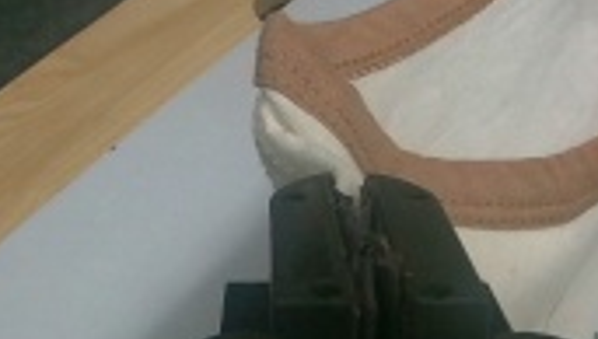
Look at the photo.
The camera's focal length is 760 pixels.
Please report the distance between the lens and the spot at x=505, y=207. Use centimeters. A rough figure will do. 13 cm
The spot at x=110, y=145 or the spot at x=435, y=99: which one is nearer the camera? the spot at x=435, y=99
Relative to the camera, is the spot at x=285, y=260 farther off than the spot at x=117, y=214? no
Between the spot at x=285, y=260 and the spot at x=550, y=5, what's the distance, in centimeters? A rough figure will do. 11 cm
